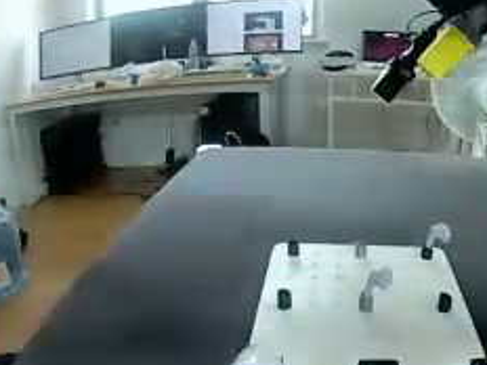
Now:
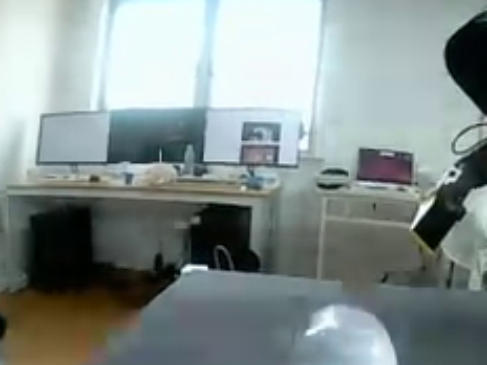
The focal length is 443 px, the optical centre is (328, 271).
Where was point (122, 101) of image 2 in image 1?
[120, 7]
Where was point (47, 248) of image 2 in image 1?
[59, 157]
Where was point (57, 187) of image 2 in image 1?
[64, 98]
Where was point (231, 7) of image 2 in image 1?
out of view
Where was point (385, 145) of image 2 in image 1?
[389, 27]
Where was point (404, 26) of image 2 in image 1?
out of view
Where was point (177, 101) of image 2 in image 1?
out of view
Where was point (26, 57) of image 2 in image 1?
out of view
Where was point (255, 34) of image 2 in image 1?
out of view
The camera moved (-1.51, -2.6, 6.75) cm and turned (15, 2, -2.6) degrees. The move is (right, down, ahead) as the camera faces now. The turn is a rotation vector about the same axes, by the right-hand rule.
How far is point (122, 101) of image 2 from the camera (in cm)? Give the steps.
In image 1: (120, 7)
Lens distortion: too large to triangulate
Depth by eye ≈ 276.9 cm
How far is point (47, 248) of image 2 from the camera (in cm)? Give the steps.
In image 1: (59, 157)
Lens distortion: too large to triangulate
Depth by eye ≈ 260.9 cm
